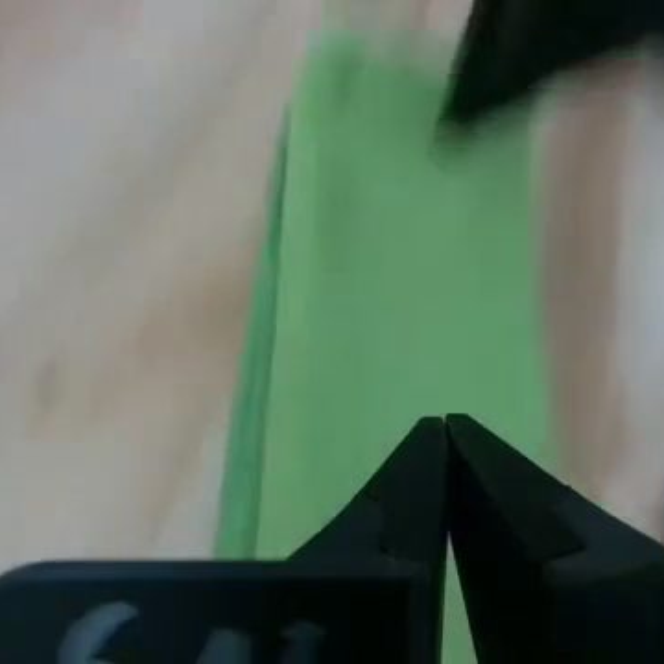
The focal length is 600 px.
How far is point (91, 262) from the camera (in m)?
0.177
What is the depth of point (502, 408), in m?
0.197
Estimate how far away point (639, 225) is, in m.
0.259
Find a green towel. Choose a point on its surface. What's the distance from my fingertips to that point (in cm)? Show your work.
Where the fingertips would meet: pixel (440, 443), depth ≈ 11.0 cm
Green towel: pixel (399, 334), depth ≈ 19.8 cm
Forward = object depth - fingertip depth = 19.8 - 11.0 = 8.8 cm
Right of the fingertips ≈ -0.6 cm
Down from the fingertips ≈ -2.0 cm
Straight-line distance = √(forward² + right² + down²) = √(8.8² + (-0.6)² + (-2.0)²) = 9.0 cm
